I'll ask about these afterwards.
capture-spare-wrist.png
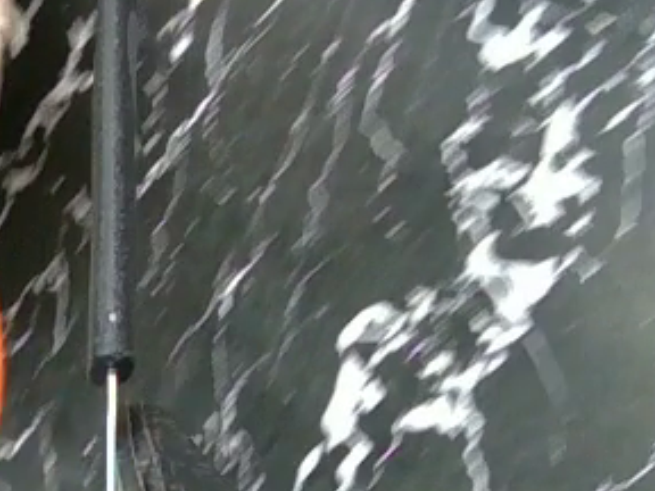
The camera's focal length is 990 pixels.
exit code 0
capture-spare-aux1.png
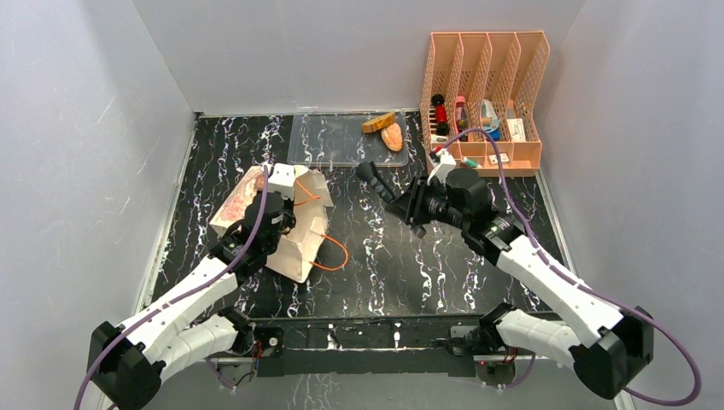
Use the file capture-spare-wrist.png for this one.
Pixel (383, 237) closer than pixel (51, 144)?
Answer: yep
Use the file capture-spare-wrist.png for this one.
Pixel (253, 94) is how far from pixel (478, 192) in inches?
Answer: 4.0
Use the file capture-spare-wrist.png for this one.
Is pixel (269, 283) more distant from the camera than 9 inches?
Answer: yep
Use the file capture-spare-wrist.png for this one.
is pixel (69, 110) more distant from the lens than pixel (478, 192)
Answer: yep
